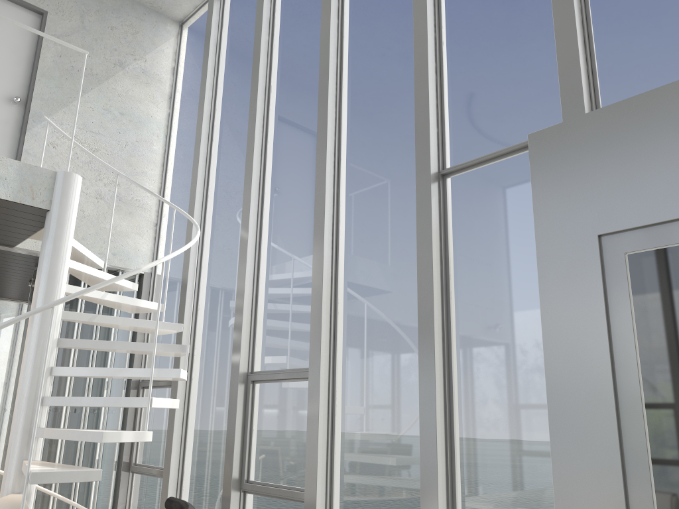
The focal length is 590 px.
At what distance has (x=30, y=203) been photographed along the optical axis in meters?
4.14

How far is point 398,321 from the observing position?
3499 mm

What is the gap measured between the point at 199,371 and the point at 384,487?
7.44 feet

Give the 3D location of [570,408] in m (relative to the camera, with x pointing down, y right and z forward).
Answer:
(0.66, 1.00, 2.53)

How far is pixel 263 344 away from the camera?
444 centimetres

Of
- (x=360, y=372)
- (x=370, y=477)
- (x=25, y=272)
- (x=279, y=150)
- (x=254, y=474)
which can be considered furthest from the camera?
(x=25, y=272)

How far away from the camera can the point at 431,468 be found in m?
2.99

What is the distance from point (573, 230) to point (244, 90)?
367 cm

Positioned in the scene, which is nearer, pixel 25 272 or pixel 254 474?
pixel 254 474

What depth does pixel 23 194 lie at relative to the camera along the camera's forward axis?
4.12 m

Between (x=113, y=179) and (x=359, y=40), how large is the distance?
3.01 m

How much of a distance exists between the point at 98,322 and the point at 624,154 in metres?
3.60

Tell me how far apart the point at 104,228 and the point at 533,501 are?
4653 mm

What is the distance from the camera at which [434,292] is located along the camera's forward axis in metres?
3.22

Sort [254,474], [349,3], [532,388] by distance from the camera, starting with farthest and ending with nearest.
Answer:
[349,3] → [254,474] → [532,388]

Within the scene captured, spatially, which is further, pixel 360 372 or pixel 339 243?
pixel 339 243

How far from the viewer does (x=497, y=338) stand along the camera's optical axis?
9.81 ft

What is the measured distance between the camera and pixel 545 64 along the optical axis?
3.11 metres

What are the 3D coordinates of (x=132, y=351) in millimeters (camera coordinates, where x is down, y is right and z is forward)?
(709, -1508, 4293)

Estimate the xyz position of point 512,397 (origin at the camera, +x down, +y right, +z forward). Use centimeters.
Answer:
(70, 84, 286)

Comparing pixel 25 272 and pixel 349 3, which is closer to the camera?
pixel 349 3

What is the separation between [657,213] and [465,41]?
1683 millimetres

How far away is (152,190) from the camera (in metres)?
6.21
